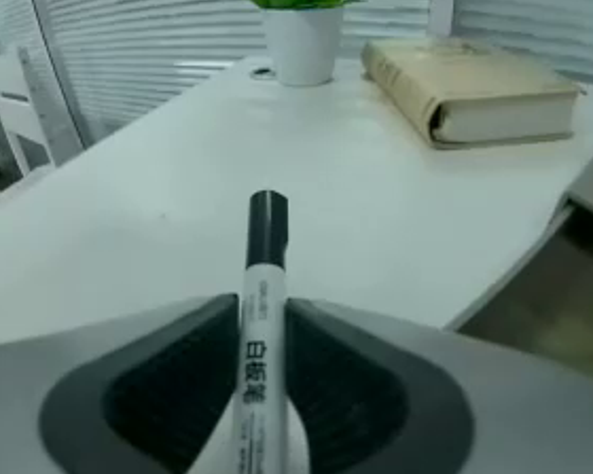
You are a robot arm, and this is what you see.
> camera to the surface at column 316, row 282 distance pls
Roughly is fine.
171 mm
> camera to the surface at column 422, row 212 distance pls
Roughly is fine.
200 mm
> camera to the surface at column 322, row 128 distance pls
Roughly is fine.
284 mm
